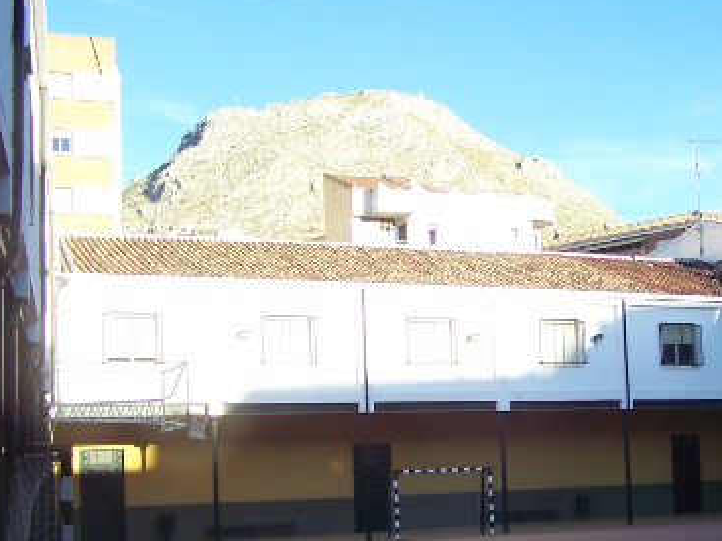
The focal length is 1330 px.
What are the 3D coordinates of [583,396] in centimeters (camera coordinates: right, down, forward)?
(583, 330, 3454)

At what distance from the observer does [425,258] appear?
35901 mm

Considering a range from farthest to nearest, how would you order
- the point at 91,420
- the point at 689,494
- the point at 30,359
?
the point at 689,494
the point at 91,420
the point at 30,359

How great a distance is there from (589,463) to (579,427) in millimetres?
1068

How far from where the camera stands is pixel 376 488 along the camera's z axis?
3508 cm

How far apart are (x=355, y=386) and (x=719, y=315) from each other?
1187 centimetres

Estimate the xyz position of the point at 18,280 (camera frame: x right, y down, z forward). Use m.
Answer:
(-3.18, 0.11, 12.81)

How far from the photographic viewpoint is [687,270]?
40.6 m

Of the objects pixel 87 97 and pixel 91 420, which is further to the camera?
pixel 87 97

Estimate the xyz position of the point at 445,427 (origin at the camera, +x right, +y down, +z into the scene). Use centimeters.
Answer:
(230, 428, 3598)

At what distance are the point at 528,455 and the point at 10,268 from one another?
27.6 m

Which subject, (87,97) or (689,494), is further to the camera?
(87,97)

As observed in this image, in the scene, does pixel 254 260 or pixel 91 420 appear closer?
pixel 91 420

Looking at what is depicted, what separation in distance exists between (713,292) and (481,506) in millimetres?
10004

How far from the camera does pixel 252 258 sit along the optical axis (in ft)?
110

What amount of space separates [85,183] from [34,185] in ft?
128

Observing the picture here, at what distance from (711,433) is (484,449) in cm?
783

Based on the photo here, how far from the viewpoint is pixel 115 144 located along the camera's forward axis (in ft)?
175

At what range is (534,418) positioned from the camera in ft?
122

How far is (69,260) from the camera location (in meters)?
31.1

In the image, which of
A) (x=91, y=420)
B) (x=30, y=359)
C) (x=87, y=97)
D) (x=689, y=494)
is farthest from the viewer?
(x=87, y=97)

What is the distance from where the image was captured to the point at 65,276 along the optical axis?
29761mm

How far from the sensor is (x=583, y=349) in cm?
3490
